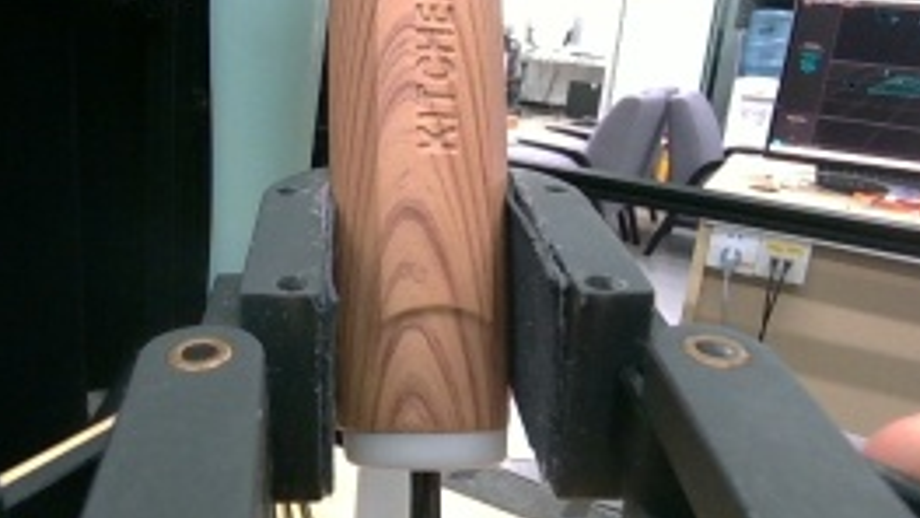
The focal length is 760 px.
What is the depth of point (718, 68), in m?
4.264
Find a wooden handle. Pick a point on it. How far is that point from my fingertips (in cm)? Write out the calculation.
Where the fingertips would meet: at (432, 257), depth ≈ 11.2 cm
Wooden handle: at (418, 99), depth ≈ 9.6 cm
Forward = object depth − fingertip depth = 9.6 − 11.2 = -1.6 cm
Right of the fingertips ≈ -0.3 cm
Down from the fingertips ≈ -2.1 cm
Straight-line distance = √(forward² + right² + down²) = √((-1.6)² + (-0.3)² + (-2.1)²) = 2.7 cm
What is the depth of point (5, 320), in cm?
132.9
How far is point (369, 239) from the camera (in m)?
0.095
